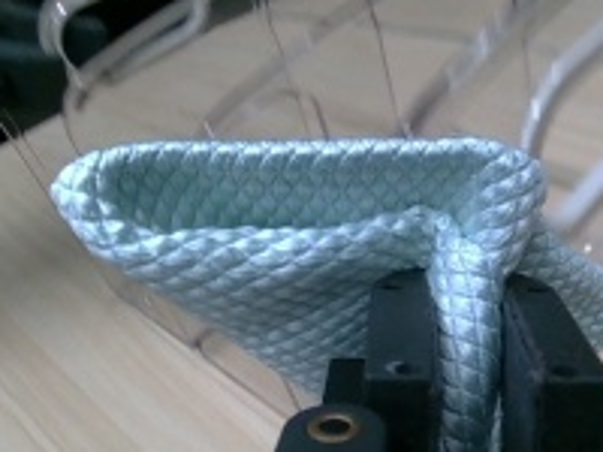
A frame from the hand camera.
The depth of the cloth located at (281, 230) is 104 mm.
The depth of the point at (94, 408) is 287 mm.
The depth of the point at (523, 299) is 87 mm.
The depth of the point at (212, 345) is 295 mm.
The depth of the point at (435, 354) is 80 mm.
